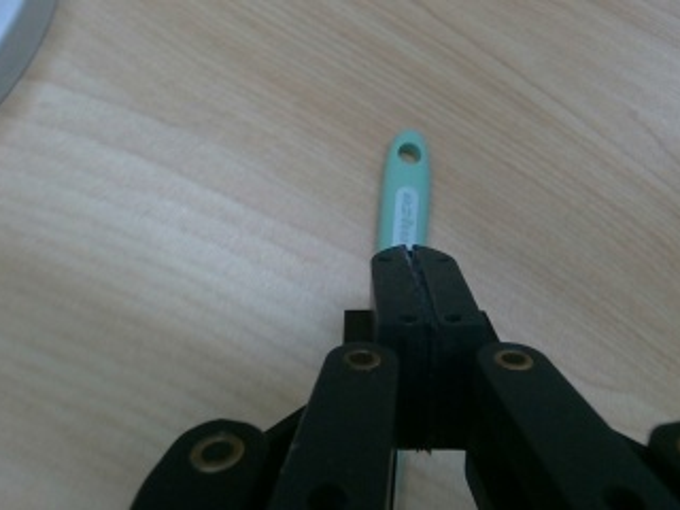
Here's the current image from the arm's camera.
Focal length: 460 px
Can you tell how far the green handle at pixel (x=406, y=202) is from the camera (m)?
roughly 0.142 metres

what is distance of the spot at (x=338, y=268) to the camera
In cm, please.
roughly 14.1 centimetres

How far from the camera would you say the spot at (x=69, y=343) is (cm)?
roughly 13.1 centimetres

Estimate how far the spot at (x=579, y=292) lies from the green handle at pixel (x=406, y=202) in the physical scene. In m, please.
roughly 0.064 metres

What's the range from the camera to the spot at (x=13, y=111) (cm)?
roughly 14.6 centimetres

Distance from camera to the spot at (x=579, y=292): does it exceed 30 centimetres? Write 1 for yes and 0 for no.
0

